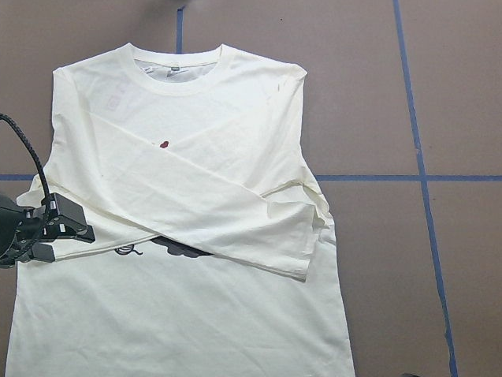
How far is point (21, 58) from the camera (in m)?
0.98
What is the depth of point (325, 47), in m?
0.99
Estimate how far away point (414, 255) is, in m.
0.85
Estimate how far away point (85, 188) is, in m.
0.87
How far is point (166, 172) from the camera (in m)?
0.89
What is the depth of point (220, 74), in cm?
97.2
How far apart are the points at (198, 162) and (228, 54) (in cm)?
22.2
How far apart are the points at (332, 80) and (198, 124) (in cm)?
25.5
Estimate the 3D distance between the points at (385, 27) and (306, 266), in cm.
50.4
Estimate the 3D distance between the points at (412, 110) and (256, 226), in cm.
35.8
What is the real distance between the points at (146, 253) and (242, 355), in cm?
21.0
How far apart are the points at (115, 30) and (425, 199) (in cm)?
61.8
